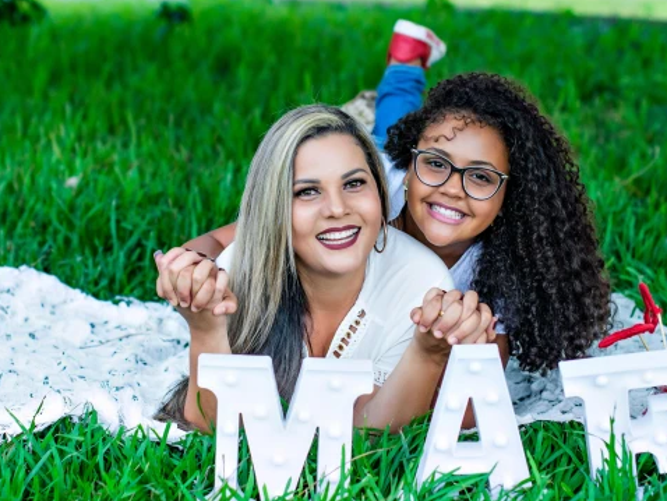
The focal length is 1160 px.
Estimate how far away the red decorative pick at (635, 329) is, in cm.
264.6
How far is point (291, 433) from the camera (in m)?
2.371
